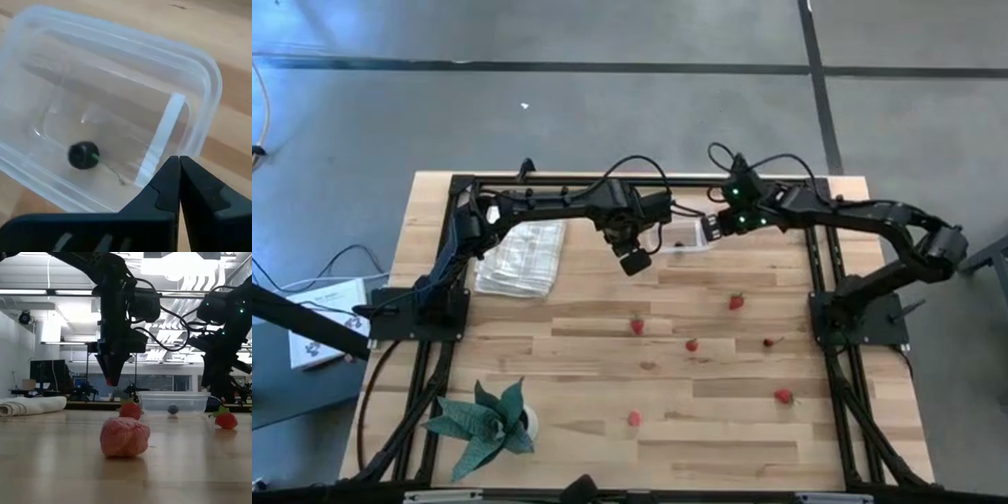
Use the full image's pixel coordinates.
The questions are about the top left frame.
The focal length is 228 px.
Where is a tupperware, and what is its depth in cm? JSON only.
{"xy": [92, 120], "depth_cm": 21.0}
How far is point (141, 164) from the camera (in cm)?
19.1
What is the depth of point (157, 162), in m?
0.187
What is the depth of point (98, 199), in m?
0.196
